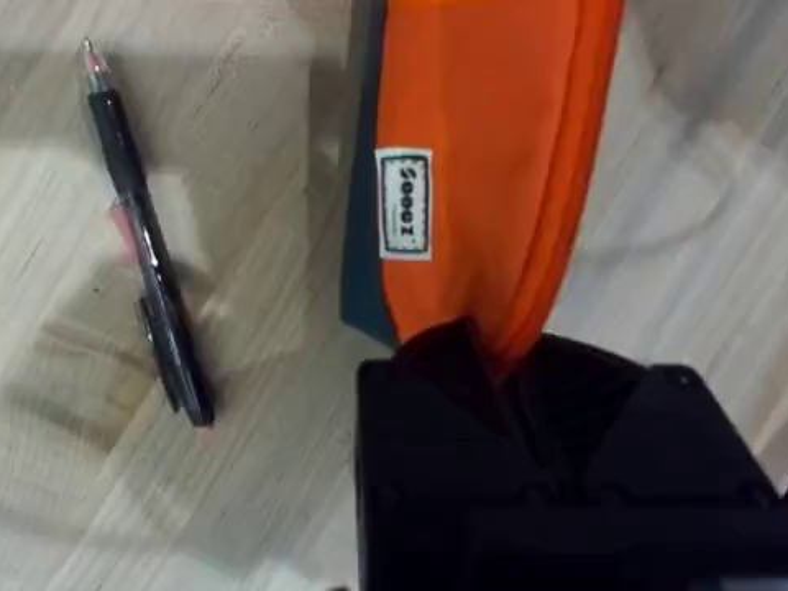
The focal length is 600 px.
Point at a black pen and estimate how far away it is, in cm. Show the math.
Pixel: (189, 394)
Endpoints: (84, 40), (197, 426)
Span in the image = sqrt((197 - 84)^2 + (426 - 40)^2) = 402 px
True span: about 14.6 cm
Distance = focal length * true span / span in the image = 600 * 14.6 / 402 = 21.8 cm
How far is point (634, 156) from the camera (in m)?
0.287
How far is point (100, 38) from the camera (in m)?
0.210
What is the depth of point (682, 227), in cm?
30.3
